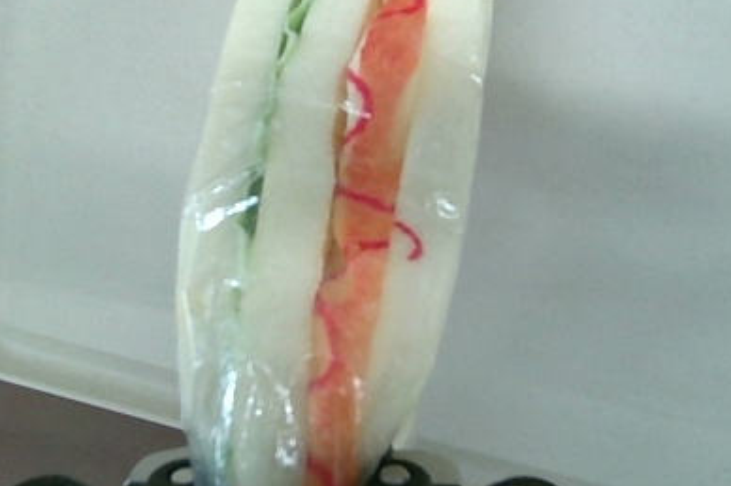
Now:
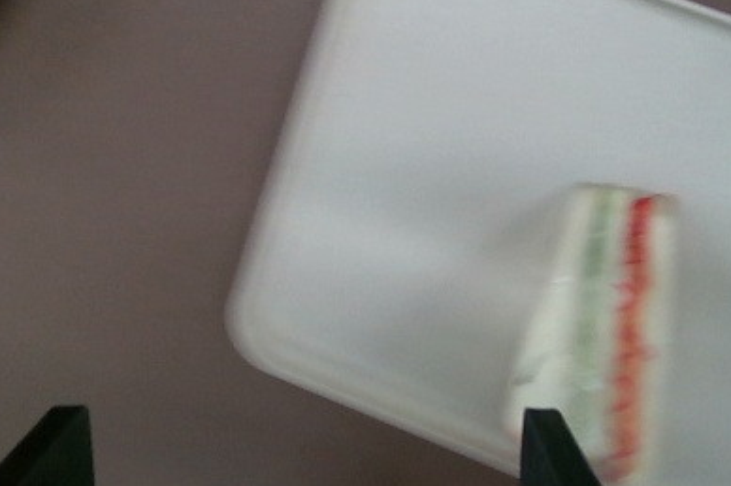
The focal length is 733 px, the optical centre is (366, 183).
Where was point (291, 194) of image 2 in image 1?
out of view
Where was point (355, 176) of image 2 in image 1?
[59, 84]
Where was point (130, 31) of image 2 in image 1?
out of view
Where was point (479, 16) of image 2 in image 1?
out of view
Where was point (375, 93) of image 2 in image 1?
out of view
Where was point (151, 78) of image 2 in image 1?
out of view
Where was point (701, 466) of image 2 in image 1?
[602, 434]
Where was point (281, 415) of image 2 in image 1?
[40, 431]
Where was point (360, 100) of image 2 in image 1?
out of view
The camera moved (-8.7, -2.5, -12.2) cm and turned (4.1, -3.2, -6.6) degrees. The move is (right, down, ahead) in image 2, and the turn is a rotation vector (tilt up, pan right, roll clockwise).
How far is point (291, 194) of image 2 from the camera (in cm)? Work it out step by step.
In image 1: out of view, so can't triangulate
Depth ≈ 40.5 cm
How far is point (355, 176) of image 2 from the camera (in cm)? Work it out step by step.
In image 1: (59, 84)
Lens distortion: small
With the camera's turn undone = (59, 84) rotated by (-4.1, 3.2, 6.6) degrees = (118, 107)
Disparity in x = 118 - 355 = -237 px
Pixels from centre = 118 - 366 = -248 px
Depth = (focal length · move right - pixels from centre · move ahead) / disparity = (733 · (-8.7) - (-248) · (-12.2)) / (-237) = (-6377.1 - 3025.6) / (-237) = -9402.7 / (-237) = 39.7 cm
